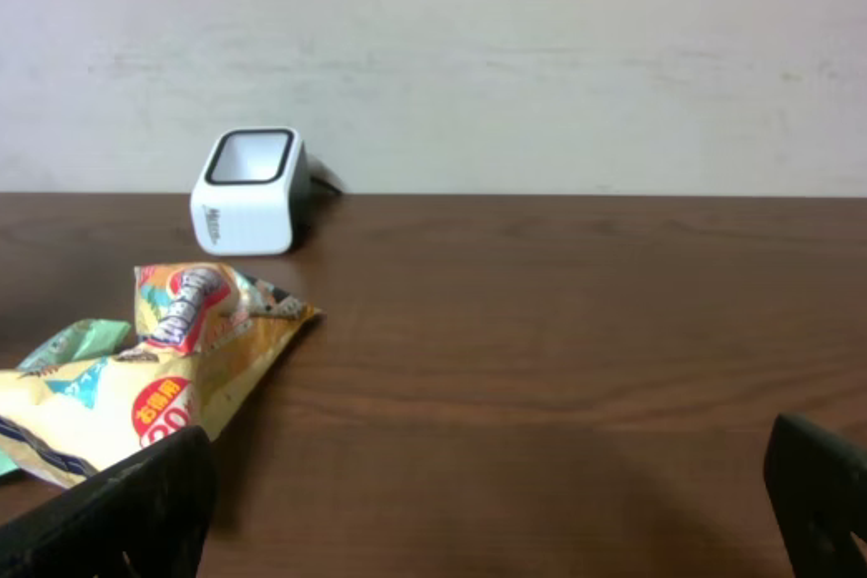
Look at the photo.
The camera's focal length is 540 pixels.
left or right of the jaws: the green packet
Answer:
left
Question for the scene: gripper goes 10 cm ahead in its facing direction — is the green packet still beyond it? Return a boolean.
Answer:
true
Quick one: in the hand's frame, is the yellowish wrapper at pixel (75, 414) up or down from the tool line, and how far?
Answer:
down: 7.6 cm
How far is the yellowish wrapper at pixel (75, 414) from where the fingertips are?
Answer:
21.8 cm
